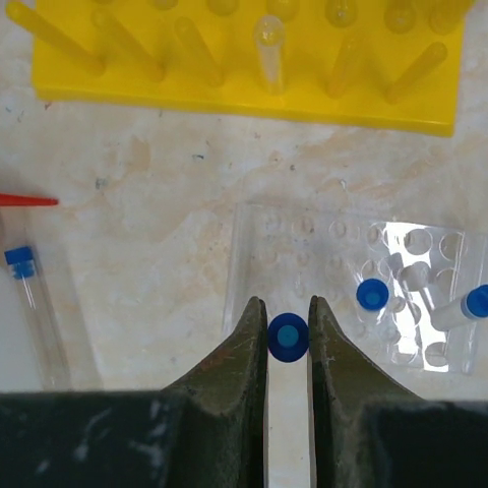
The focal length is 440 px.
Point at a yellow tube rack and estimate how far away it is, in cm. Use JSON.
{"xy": [369, 92], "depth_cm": 23.8}
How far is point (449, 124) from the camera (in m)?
0.241
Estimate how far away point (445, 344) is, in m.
0.263
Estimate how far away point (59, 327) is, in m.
0.257
